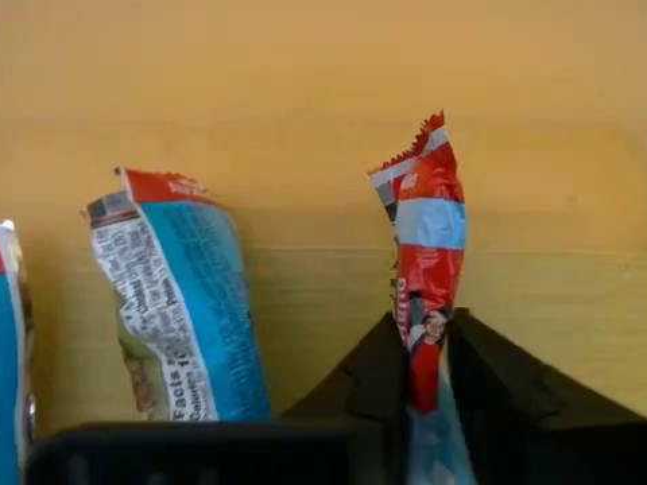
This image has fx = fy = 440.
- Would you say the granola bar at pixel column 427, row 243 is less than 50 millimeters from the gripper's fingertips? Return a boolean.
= true
